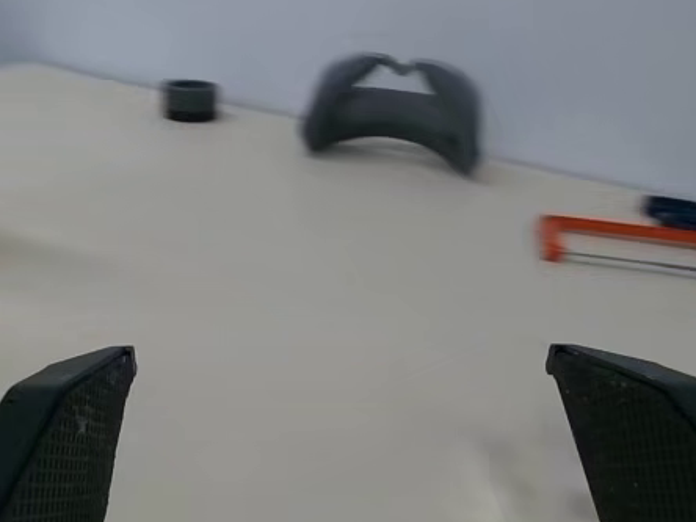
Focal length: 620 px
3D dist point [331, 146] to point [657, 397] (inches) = 24.0
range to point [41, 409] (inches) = 2.6
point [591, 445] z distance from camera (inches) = 3.7
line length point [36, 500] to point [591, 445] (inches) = 3.0
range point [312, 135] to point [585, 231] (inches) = 10.2
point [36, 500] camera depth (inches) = 2.4
